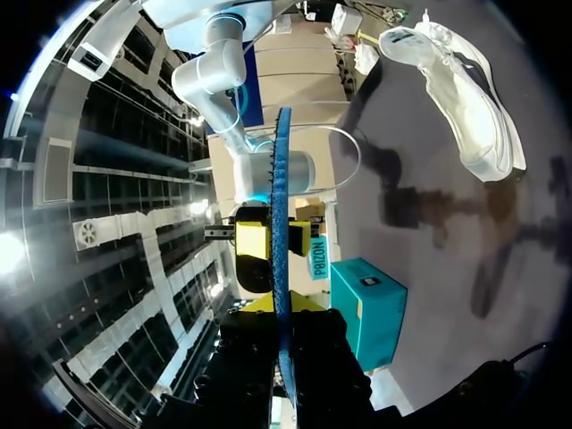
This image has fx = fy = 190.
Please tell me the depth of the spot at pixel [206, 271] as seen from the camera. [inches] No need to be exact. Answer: 286 inches.
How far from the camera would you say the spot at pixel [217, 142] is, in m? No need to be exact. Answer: It's roughly 2.02 metres from the lens.
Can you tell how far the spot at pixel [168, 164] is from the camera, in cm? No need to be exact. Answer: 555 centimetres, roughly.
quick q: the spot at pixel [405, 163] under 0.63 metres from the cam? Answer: Yes.
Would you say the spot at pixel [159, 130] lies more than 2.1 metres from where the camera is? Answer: Yes.
